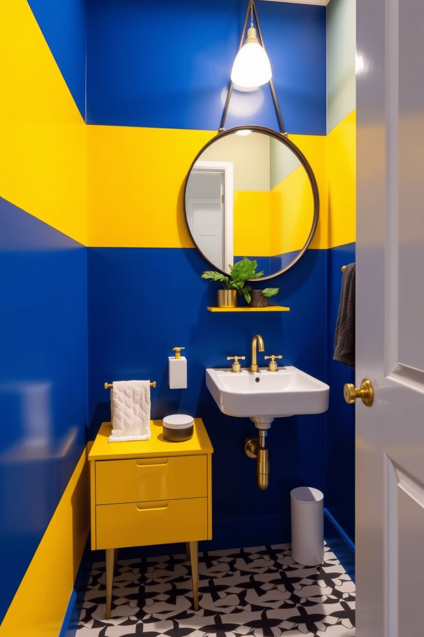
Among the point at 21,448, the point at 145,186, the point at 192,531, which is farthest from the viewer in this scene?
the point at 145,186

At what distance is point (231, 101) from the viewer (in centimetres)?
206

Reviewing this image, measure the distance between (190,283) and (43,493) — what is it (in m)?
1.14

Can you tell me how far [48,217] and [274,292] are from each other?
3.63ft

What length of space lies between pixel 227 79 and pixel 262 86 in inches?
6.9

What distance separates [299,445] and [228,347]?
0.62m

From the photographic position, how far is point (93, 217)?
198 cm

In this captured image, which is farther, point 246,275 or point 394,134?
point 246,275

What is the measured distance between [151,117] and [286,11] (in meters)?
0.86

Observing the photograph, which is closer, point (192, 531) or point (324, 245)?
point (192, 531)

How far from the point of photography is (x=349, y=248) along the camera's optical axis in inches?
74.7

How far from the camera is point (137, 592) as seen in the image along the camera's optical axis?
5.87ft

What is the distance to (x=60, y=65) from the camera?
1.43m

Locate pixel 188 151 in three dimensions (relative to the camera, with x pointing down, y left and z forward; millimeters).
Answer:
(-791, 112, 2031)

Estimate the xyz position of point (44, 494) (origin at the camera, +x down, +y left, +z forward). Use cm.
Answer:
(50, 47, 121)

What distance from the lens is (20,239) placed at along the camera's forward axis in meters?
1.01

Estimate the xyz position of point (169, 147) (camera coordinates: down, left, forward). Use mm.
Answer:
(-803, 202, 2016)

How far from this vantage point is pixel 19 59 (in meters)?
1.00

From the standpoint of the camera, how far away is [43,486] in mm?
1203

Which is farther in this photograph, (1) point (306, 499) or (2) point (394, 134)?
(1) point (306, 499)

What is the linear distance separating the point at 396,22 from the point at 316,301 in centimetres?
146

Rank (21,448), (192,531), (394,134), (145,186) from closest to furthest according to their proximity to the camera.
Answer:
1. (394,134)
2. (21,448)
3. (192,531)
4. (145,186)

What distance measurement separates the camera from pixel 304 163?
6.91 ft
